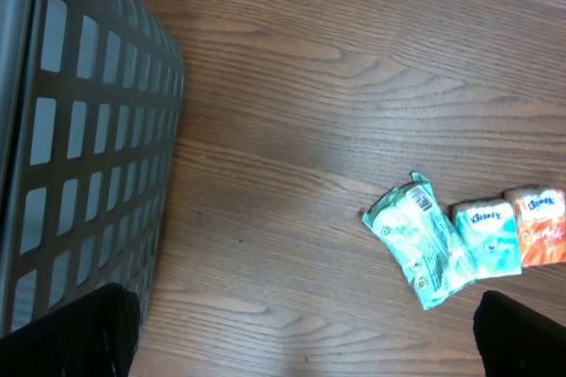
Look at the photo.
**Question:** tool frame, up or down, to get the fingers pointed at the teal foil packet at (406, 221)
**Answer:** Go down.

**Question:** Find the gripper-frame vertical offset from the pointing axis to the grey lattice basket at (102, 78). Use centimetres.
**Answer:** Shift 4.0 centimetres up.

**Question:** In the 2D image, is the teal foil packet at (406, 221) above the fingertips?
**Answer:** Yes.

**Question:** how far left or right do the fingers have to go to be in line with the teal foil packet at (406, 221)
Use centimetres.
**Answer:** That's 10.2 centimetres to the right.

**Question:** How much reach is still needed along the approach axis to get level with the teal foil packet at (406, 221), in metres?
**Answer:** Roughly 0.233 metres ahead of the tips.

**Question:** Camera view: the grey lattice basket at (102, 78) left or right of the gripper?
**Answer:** Left!

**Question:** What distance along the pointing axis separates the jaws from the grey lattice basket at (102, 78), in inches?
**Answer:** Around 4.1 inches to go.

